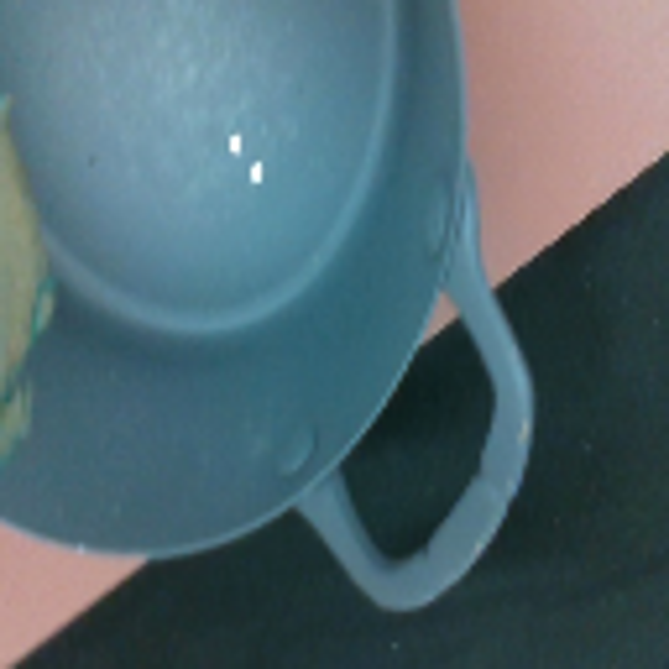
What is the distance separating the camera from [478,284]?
4.38 inches

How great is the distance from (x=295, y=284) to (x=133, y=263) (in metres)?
0.04

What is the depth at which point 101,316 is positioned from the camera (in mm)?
166

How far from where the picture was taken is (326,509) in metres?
0.12

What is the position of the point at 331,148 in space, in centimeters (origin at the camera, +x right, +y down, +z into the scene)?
(-0.1, -3.6, 16.0)

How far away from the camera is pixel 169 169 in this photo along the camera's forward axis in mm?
165

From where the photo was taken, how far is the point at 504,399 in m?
0.11

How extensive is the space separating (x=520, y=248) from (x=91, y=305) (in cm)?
11.2

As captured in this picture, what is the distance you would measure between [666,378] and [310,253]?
0.12 m

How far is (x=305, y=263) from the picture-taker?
0.17 meters

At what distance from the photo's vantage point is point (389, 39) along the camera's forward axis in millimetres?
147

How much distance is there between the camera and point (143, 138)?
163mm

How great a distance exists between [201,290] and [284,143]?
0.122 feet

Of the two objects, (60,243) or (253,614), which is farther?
(253,614)

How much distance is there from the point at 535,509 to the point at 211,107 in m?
0.15

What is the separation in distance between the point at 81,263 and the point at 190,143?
37mm

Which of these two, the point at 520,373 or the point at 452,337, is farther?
the point at 452,337

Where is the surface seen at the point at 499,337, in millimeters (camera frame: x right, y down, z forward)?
(28, -1, 109)

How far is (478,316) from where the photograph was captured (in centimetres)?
11.1

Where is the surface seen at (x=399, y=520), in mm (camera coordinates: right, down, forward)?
(23, 46, 219)

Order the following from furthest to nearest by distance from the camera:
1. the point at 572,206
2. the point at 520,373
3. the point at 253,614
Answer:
the point at 253,614 > the point at 572,206 > the point at 520,373

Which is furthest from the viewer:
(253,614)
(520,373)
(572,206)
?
(253,614)

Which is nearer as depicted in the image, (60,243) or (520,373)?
(520,373)
